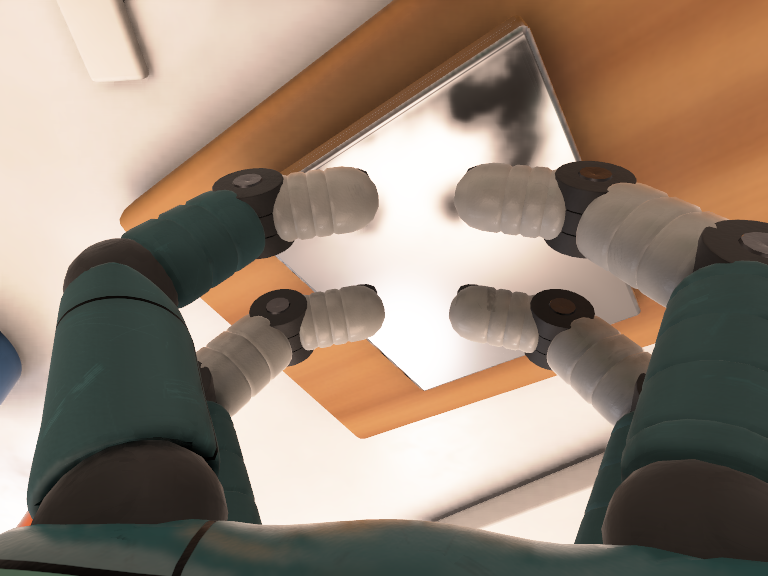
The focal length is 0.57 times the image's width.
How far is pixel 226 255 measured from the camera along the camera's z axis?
0.302 feet

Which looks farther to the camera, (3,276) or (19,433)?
(19,433)

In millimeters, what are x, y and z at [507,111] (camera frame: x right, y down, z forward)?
(33, -47, 119)

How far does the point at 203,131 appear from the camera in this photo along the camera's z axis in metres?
0.169

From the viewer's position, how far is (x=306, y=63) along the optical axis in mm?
152

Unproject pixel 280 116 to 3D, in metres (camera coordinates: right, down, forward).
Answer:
(-0.033, -0.055, 0.144)

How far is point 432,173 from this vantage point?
0.132 m

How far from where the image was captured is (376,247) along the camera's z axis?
0.151 metres

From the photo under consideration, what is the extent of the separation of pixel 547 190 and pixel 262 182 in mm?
63

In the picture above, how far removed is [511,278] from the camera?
16.1 centimetres

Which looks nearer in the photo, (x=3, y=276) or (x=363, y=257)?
(x=363, y=257)

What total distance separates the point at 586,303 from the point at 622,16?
0.257 ft

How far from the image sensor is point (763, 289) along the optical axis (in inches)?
2.40

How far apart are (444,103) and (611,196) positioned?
0.051 meters

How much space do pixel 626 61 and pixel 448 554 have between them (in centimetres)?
14.1

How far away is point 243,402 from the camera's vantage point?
11.2 centimetres

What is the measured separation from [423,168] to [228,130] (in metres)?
0.071

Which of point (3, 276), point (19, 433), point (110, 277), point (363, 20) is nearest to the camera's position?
point (110, 277)

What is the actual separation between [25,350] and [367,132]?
25.4 centimetres

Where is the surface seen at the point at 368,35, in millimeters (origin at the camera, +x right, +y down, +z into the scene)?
(-4, -73, 129)

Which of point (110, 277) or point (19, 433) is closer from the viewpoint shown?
point (110, 277)

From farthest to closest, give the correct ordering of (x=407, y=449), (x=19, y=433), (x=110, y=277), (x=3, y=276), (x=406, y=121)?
(x=19, y=433) > (x=407, y=449) > (x=3, y=276) > (x=406, y=121) > (x=110, y=277)

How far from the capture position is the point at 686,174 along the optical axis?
146 mm
